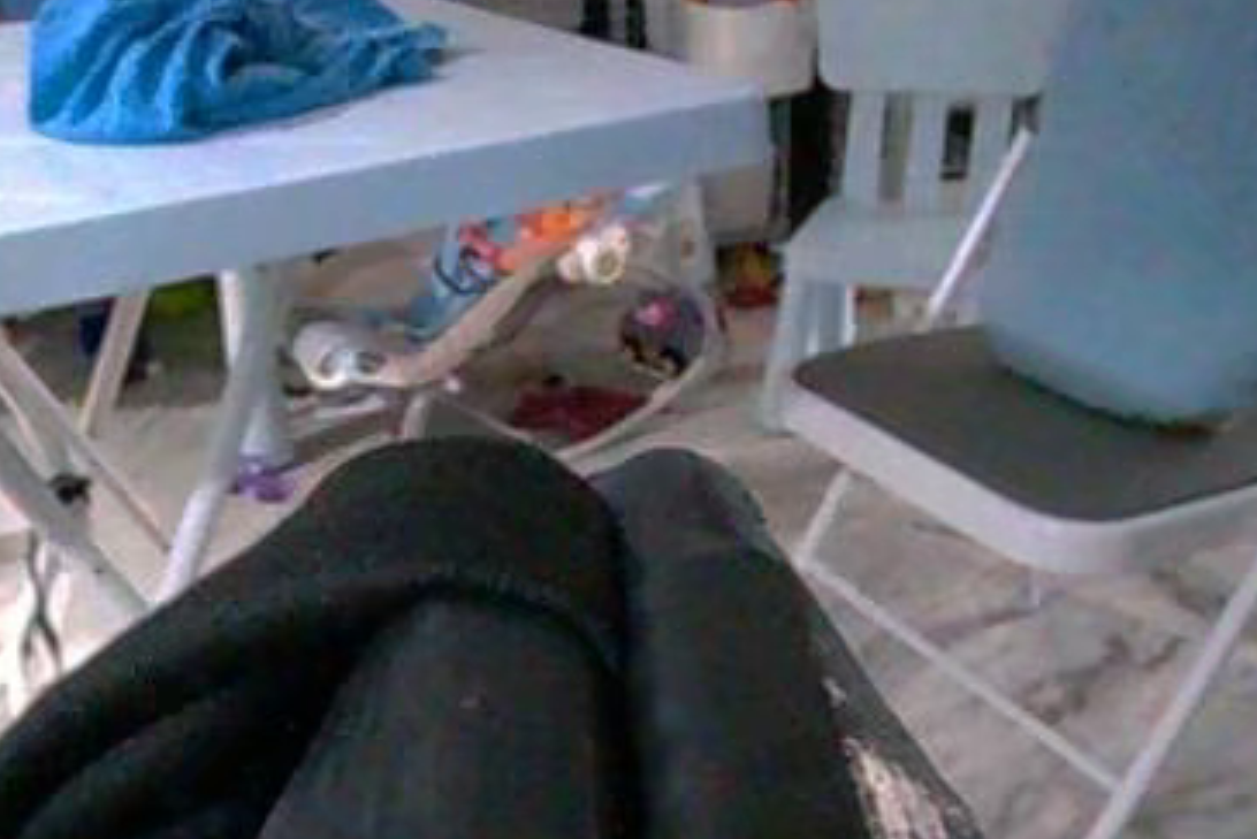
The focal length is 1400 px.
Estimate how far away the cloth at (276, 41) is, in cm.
87.5
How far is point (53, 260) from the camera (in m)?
0.666
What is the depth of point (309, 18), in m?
0.922
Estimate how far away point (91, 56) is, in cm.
81.8
